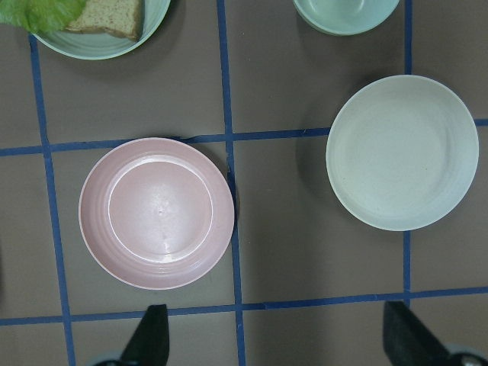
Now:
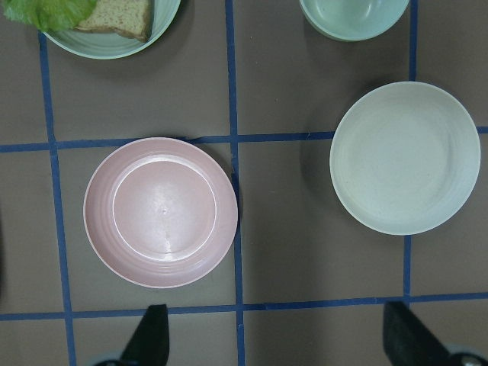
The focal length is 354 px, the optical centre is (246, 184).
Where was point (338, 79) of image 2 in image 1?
[333, 74]
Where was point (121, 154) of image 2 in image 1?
[115, 155]
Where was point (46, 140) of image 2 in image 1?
[39, 143]
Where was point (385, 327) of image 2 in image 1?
on the gripper
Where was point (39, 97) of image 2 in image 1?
[31, 100]
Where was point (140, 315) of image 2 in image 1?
[139, 317]
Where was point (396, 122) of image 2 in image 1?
[392, 116]
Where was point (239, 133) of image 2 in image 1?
[234, 131]
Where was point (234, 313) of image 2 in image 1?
[233, 312]
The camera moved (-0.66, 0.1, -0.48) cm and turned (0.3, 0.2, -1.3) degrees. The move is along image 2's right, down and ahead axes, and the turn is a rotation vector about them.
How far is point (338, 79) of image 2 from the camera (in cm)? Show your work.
Match in image 1: (333, 74)
Lens distortion: small
Corrected for the turn = (333, 74) rotated by (-0.3, -0.2, 1.3) degrees = (334, 78)
Disparity in x = 334 - 338 = -4 px, too small to triangulate
Depth by eye ~ 47.7 cm
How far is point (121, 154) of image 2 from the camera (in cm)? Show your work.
Match in image 1: (115, 155)
Lens distortion: small
Corrected for the turn = (115, 155) rotated by (-0.3, -0.2, 1.3) degrees = (114, 154)
Disparity in x = 114 - 121 = -7 px, too small to triangulate
Depth by eye ~ 47.3 cm
